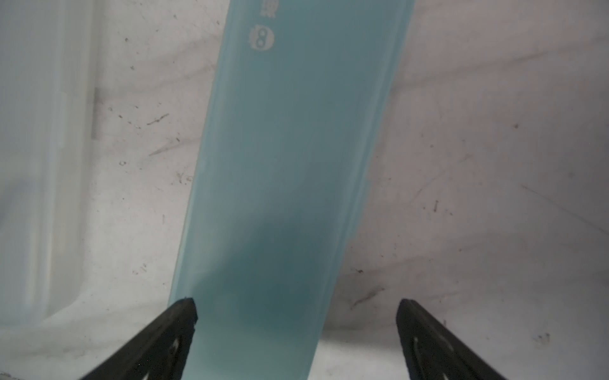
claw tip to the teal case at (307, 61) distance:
4.2in
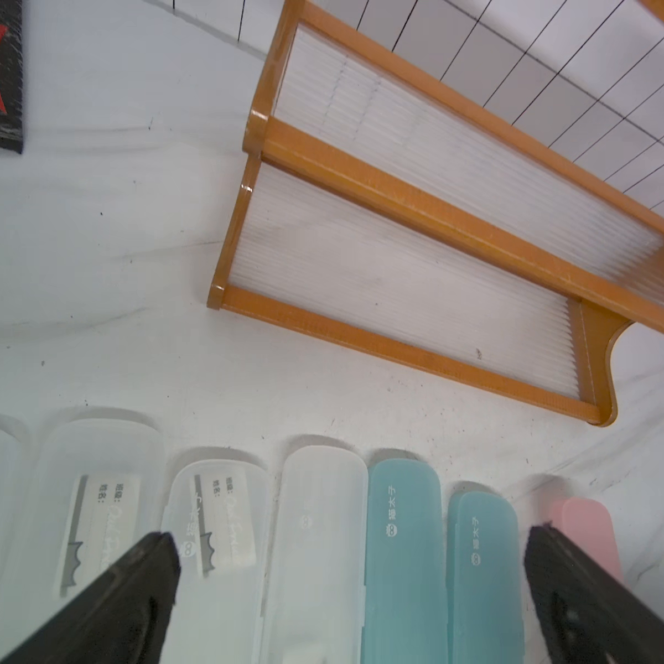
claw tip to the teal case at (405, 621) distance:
11.1in
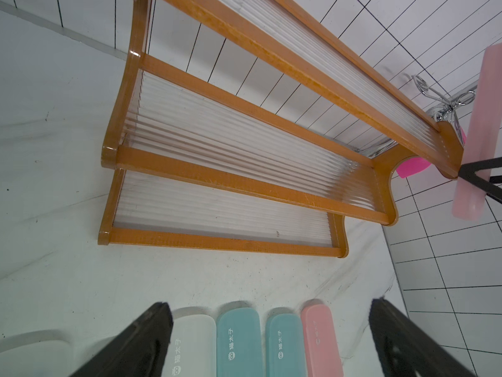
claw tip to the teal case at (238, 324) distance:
11.7in
